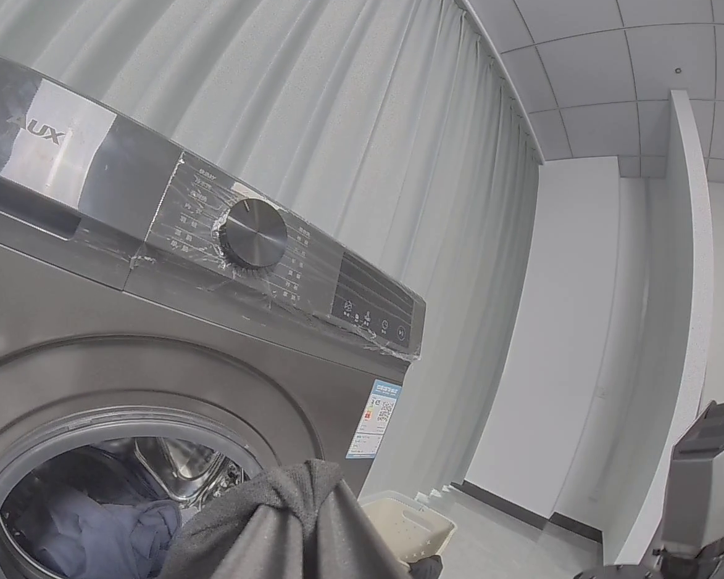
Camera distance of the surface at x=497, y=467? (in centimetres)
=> 219.7 cm
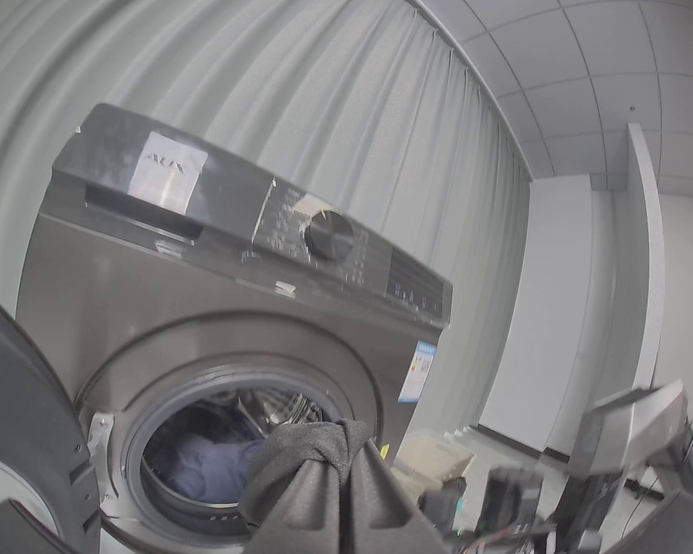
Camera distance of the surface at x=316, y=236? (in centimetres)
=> 26.6 cm
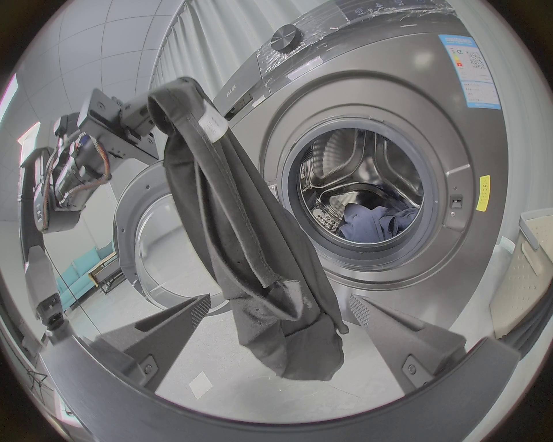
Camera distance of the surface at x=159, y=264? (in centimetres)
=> 31.6 cm
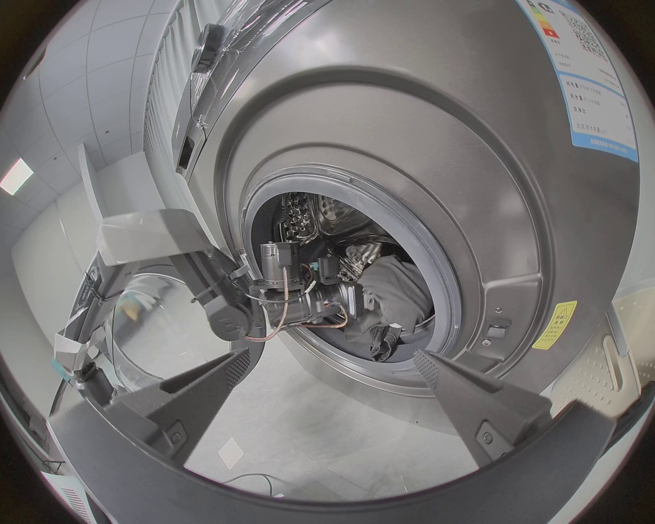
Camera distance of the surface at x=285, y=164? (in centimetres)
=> 15.3 cm
